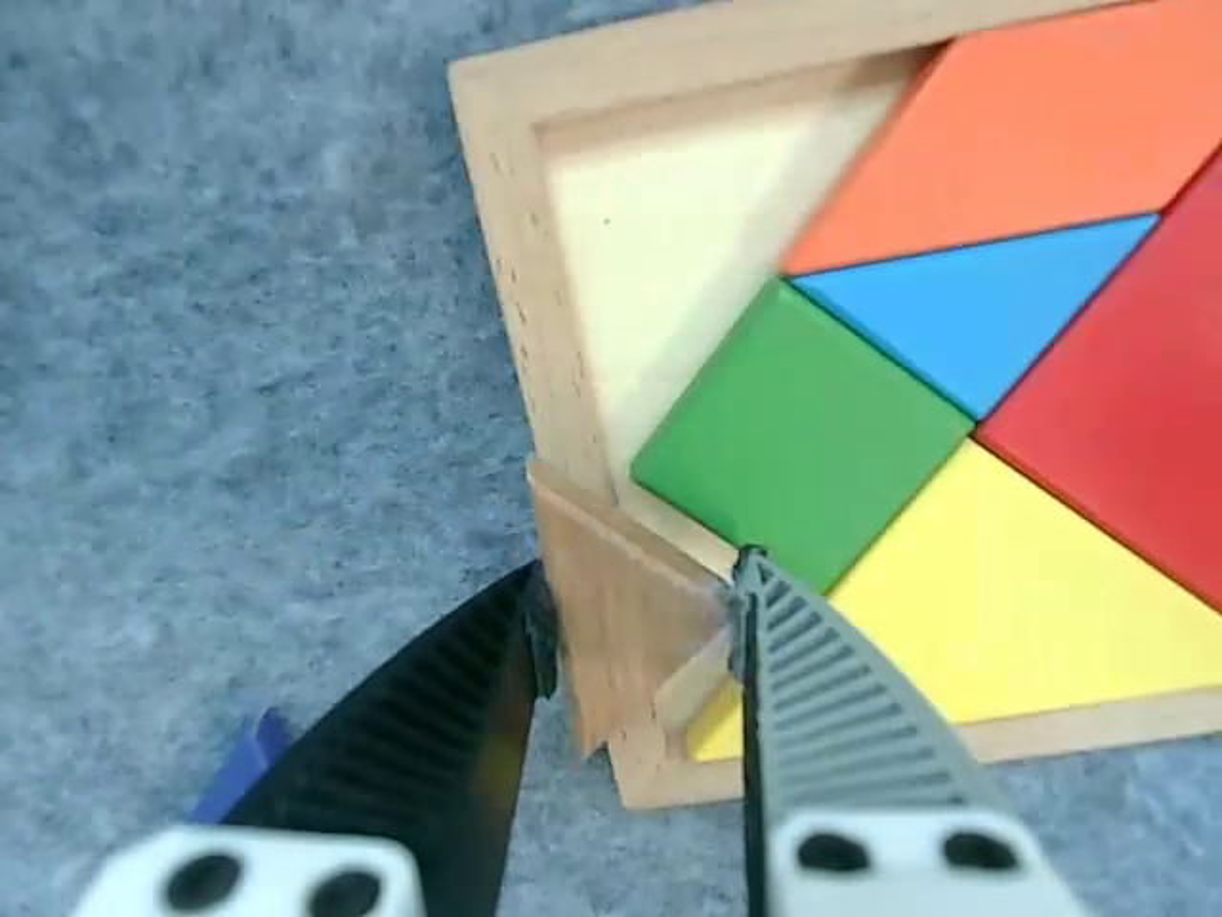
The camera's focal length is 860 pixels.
What gripper opening do I need for the green square in centimetres?

That'd be about 3.5 cm.

How far from the camera would you say the green square is in centimetres?

Maybe 12.1 cm.

Now find how far the big yellow triangle @ (1003, 602) is from the green square @ (799, 438). Measure in centimetres.

Around 4.1 cm, point to point.

